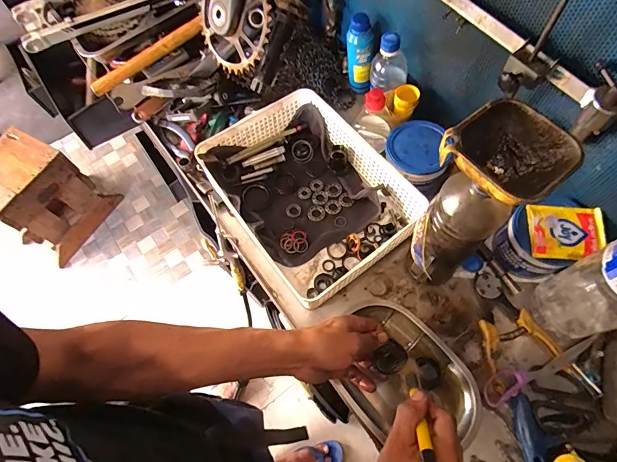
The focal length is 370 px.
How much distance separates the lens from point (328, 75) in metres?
0.74

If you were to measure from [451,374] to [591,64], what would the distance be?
0.42 m

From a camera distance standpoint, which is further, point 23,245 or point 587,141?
point 23,245

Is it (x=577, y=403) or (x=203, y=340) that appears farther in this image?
(x=577, y=403)

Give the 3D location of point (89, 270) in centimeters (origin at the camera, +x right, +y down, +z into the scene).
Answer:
(-89.6, 16.1, 153.2)

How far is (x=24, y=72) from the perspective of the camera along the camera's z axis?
122.9 centimetres

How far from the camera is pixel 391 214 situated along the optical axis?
2.080ft

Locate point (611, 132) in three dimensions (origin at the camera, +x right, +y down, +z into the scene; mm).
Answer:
(362, -118, 446)

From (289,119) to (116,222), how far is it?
1213mm

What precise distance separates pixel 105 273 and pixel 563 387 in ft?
5.09

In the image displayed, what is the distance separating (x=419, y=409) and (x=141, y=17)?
852 millimetres

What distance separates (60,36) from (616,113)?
92.4 centimetres

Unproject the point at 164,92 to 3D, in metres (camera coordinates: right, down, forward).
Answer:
(-0.244, -0.235, 0.634)

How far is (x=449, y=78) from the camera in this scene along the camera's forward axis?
0.59 meters

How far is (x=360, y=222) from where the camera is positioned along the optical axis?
0.63 metres

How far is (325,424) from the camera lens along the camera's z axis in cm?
120.9

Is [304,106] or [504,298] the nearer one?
[504,298]

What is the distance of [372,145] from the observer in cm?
63.8

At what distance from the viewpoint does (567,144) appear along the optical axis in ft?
1.07

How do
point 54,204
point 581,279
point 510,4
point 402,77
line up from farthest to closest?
point 54,204 → point 402,77 → point 581,279 → point 510,4

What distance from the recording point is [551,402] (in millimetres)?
510

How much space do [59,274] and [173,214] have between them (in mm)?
497

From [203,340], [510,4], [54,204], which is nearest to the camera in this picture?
[203,340]
